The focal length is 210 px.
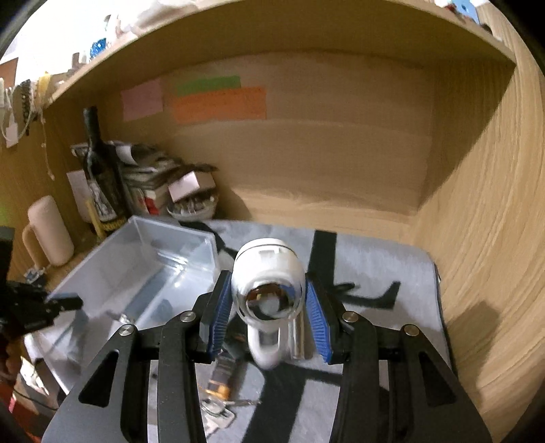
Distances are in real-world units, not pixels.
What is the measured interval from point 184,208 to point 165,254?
106 mm

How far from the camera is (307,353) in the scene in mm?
198

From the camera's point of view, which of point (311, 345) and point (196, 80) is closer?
point (311, 345)

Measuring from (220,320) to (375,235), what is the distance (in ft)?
1.352

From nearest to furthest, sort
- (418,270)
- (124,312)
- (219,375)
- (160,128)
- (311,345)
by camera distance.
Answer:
1. (219,375)
2. (311,345)
3. (124,312)
4. (418,270)
5. (160,128)

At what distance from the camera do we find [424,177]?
0.311m

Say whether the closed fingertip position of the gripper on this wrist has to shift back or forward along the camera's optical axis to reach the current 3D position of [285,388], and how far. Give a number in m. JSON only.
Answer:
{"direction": "forward", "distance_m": 0.035}

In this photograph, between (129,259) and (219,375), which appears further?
(129,259)

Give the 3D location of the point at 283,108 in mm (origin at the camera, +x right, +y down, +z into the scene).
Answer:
(28, -208, 328)

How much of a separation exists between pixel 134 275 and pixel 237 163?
286mm

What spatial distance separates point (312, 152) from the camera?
0.359 m

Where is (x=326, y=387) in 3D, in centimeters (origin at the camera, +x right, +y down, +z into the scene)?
(6.1, 16.2, 16.1)

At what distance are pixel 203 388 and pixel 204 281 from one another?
155 millimetres

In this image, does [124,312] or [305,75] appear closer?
[124,312]

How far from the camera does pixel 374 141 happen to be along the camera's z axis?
0.314 metres

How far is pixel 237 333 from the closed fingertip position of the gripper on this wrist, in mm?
130

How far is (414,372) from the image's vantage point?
42 mm

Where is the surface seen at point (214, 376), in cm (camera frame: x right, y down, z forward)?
(-5.4, 15.2, 17.0)

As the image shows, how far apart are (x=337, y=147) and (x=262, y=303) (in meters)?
0.325

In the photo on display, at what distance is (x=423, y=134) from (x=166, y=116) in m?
0.519

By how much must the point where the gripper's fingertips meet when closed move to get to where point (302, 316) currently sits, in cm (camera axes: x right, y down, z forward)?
(4.2, 7.3, 10.9)

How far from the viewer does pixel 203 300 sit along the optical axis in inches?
3.62

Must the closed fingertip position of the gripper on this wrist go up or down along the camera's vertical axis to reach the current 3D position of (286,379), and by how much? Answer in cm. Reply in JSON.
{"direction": "down", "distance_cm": 11.9}

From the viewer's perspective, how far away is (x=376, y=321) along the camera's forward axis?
0.223 metres

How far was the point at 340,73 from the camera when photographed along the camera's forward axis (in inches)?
10.45

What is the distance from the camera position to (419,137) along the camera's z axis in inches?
10.90

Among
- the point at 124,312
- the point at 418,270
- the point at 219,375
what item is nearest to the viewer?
the point at 219,375
